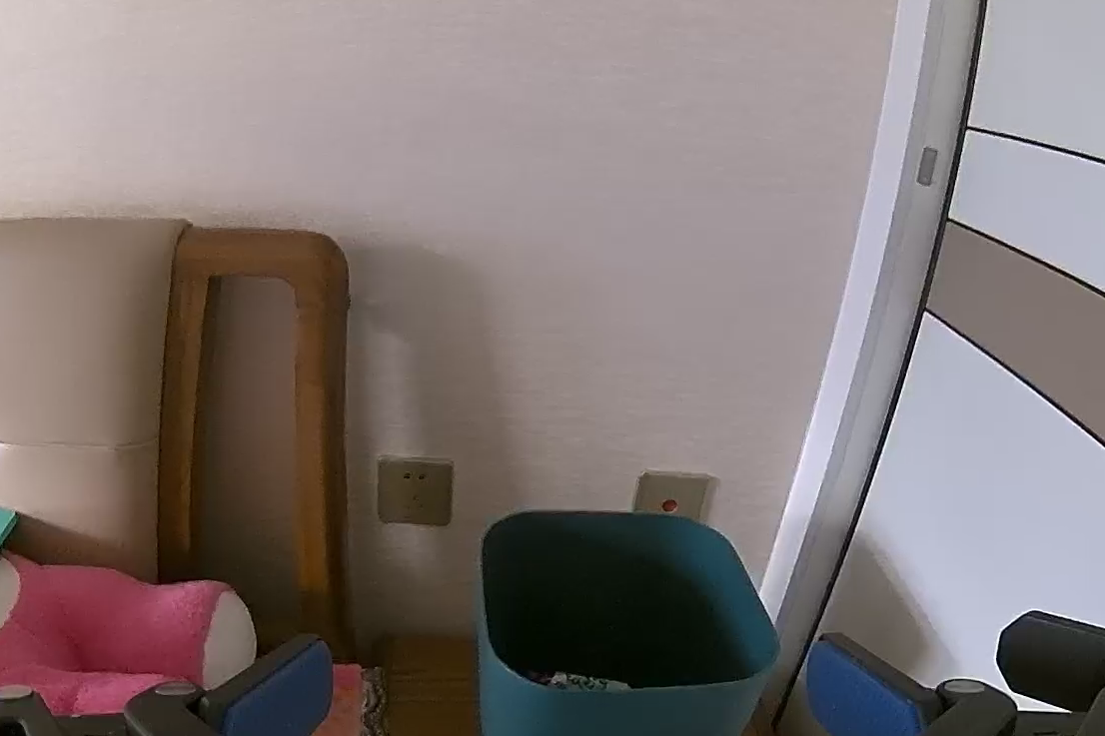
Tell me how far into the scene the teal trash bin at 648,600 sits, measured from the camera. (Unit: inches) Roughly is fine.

28 inches

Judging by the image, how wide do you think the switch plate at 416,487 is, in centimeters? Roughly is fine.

8 centimeters

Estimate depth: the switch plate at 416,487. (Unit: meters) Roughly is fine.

0.81 meters

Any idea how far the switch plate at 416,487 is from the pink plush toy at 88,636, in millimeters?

387 millimeters

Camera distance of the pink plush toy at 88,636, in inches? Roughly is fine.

22 inches

